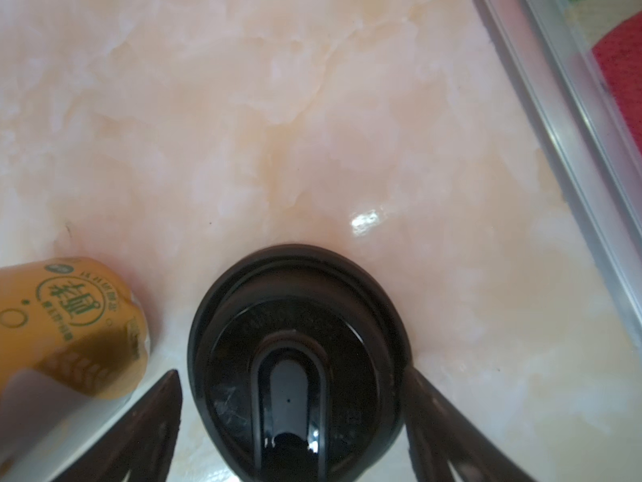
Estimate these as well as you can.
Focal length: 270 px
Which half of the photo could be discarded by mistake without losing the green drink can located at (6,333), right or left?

right

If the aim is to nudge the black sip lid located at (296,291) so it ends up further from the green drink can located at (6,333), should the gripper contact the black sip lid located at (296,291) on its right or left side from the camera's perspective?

left

